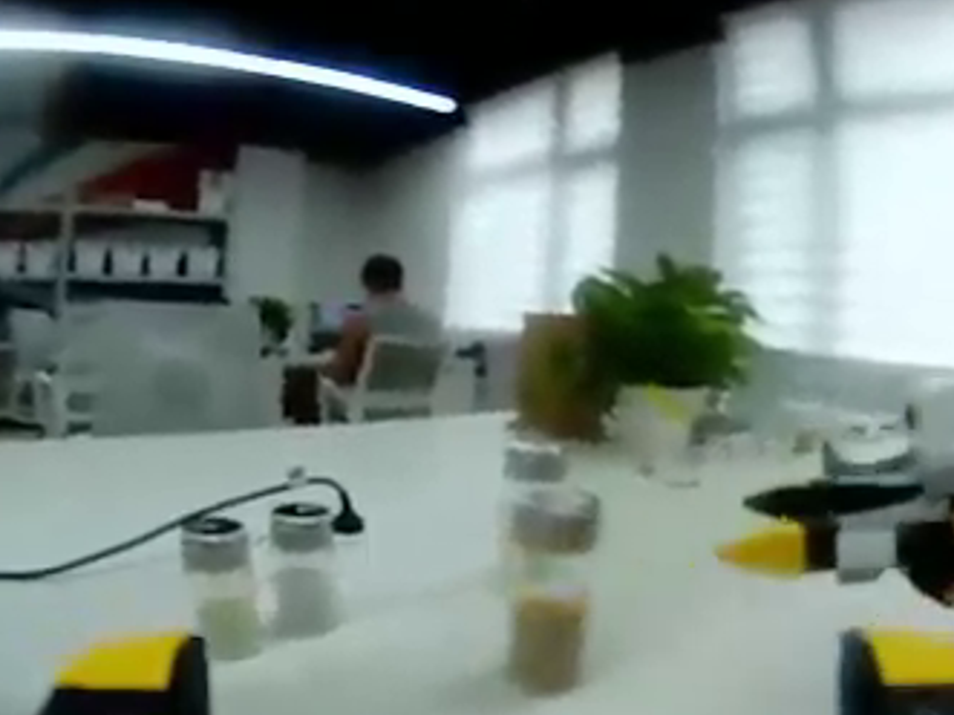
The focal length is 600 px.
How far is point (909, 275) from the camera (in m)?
2.10
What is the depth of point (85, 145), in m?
3.84
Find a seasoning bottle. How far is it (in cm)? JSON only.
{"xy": [557, 520], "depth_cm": 33.4}
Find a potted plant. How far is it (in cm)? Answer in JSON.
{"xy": [667, 341], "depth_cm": 105.2}
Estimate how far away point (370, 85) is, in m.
3.67
